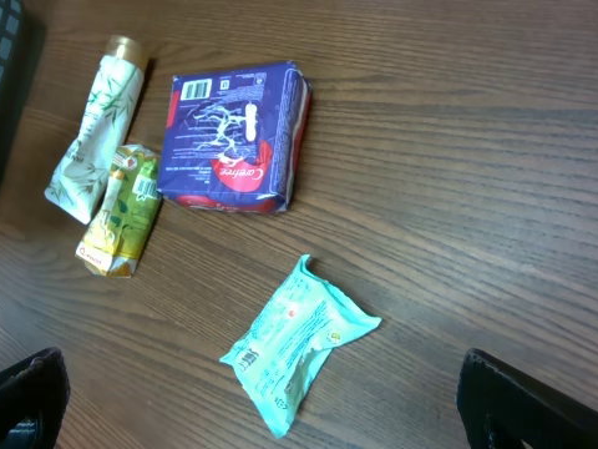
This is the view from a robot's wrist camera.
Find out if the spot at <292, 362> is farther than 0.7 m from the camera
nope
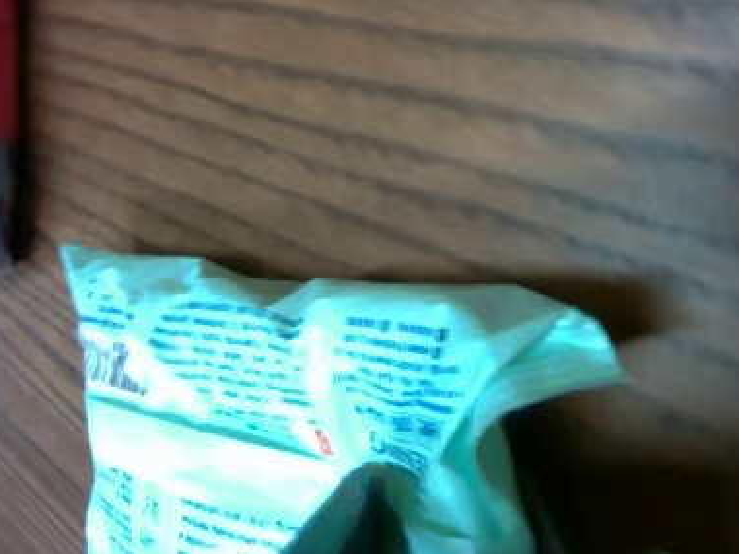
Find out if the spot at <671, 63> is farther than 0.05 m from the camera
yep
